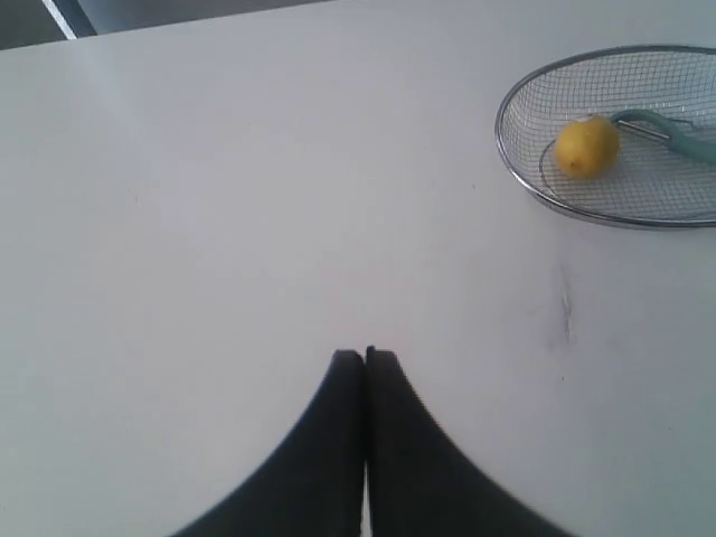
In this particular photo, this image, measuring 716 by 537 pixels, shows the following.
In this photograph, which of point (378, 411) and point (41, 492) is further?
point (41, 492)

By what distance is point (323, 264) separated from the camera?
543mm

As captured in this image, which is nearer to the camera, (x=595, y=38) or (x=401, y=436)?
(x=401, y=436)

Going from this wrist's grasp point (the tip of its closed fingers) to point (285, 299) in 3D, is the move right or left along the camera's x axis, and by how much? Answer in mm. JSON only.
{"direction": "left", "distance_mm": 69}

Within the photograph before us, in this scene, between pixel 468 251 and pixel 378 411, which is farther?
pixel 468 251

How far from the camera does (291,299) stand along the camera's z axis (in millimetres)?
528

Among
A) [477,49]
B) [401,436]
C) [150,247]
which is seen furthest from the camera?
[477,49]

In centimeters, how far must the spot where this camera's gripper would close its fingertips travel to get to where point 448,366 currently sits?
37.7

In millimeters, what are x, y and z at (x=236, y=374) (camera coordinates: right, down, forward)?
(-108, 118, 498)

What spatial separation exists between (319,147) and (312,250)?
13.5cm

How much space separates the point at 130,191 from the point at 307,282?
239 millimetres

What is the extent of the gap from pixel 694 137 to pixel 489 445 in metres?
0.382

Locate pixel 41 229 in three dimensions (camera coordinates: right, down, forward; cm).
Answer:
(-34.0, -1.5, 60.1)

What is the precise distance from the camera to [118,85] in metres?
0.709

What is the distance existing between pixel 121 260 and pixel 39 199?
5.54 inches

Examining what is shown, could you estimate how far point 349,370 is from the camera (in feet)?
0.348

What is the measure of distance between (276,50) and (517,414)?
1.720 feet

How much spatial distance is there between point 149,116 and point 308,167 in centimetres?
22.0

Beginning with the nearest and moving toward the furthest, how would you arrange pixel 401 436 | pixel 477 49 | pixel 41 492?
1. pixel 401 436
2. pixel 41 492
3. pixel 477 49

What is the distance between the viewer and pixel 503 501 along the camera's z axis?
6.6 cm

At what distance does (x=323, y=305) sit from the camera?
52.1 centimetres

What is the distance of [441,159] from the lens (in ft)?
1.955

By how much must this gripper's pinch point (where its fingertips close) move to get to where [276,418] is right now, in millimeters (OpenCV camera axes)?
(-70, 119, 355)

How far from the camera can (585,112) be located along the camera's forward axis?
0.590 meters

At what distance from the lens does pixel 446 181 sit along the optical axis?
1.902 ft

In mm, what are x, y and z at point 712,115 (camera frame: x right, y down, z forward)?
(368, -132, 575)

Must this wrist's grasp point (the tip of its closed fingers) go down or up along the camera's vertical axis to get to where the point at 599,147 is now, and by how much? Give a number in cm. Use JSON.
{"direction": "up", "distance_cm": 12.0}
